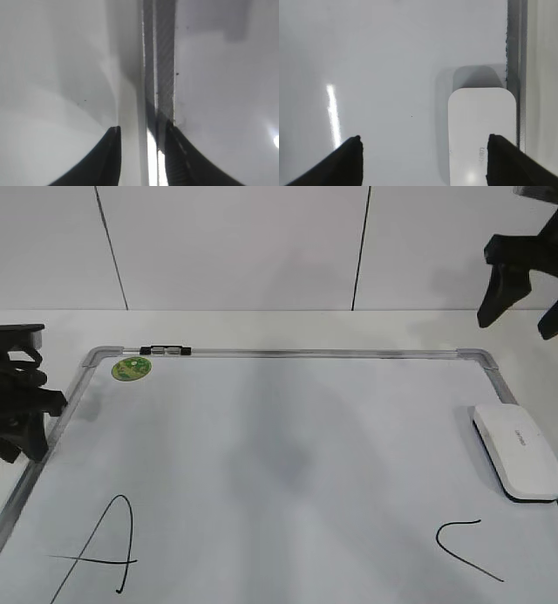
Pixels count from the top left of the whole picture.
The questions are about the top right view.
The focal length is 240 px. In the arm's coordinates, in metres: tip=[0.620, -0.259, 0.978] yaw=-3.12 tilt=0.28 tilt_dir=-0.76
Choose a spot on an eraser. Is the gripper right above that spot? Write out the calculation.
Eraser: at (481, 149)
Going straight down, the gripper lands at: (448, 93)
Offset right in the picture ≈ 0.035 m
Offset up in the picture ≈ -0.049 m
Picture right, in the arm's axes = (cos(yaw), sin(yaw)) = (cos(-3.12), sin(-3.12)) = (-1.000, -0.022)
Picture up, in the arm's axes = (-sin(yaw), cos(yaw)) = (0.022, -1.000)
Move = offset right · picture right + offset up · picture up = 0.035 · (-1.000, -0.022) + (-0.049) · (0.022, -1.000) = (-0.036, 0.048) m
Goal = tip + move = (0.620, -0.259) + (-0.036, 0.048) = (0.584, -0.211) m
Length of the move = √((-0.036)² + 0.048²) = 0.060 m
Lined up (within 0.02 m)? 0.060 ≥ 0.02, so no
